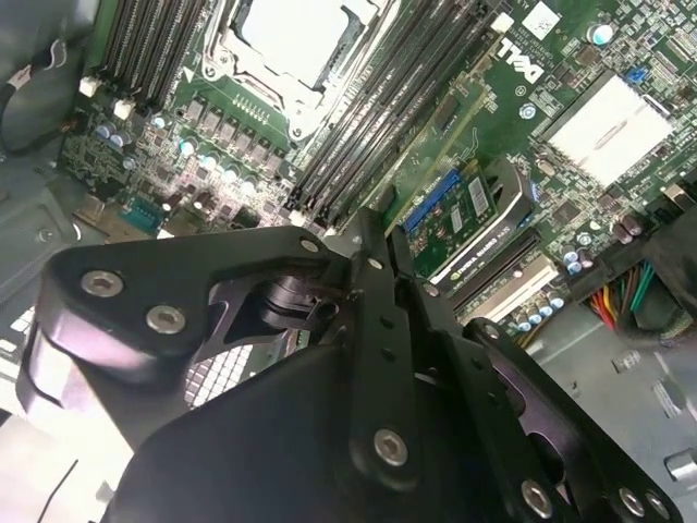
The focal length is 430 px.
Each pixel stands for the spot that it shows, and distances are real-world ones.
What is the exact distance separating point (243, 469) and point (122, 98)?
0.235 metres

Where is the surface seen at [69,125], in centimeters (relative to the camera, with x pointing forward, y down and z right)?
(24.9, -7.7, -16.2)

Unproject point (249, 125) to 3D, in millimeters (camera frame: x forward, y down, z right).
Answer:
(248, -76, -56)

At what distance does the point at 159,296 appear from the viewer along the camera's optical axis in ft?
0.254

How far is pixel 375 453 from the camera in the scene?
0.063m

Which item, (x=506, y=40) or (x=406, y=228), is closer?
(x=506, y=40)

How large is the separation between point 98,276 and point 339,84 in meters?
0.182

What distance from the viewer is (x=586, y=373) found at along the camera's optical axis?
0.250 meters

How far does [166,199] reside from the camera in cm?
27.9

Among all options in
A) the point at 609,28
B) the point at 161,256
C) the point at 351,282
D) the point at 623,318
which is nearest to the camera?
the point at 161,256

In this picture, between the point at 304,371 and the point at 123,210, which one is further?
the point at 123,210

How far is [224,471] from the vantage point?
0.194 ft

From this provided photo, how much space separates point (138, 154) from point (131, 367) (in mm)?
236

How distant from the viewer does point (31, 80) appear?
0.211 metres

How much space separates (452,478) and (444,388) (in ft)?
0.078

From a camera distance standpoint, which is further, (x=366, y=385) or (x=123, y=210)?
(x=123, y=210)

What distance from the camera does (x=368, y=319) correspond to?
0.307ft

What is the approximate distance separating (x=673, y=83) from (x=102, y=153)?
321 millimetres

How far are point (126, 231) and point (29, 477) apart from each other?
1756 millimetres

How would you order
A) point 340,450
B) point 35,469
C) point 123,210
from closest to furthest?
point 340,450, point 123,210, point 35,469

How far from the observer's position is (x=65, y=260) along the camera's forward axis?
0.242 feet

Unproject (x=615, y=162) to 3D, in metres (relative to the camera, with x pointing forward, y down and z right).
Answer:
(0.221, -0.049, 0.139)

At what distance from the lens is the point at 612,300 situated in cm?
24.7
